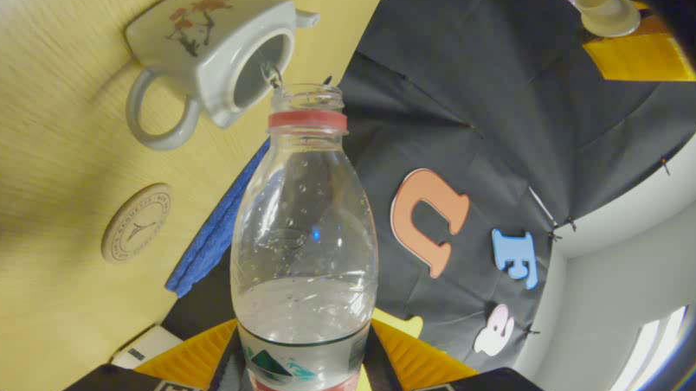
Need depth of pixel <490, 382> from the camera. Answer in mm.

67 millimeters.

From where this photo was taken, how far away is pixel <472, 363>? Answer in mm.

696 millimeters.

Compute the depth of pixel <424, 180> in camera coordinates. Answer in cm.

80.2 centimeters.

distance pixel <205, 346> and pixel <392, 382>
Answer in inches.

3.1 inches.

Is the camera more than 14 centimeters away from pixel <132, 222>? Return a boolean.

True

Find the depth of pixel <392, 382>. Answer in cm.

8.1 centimeters.

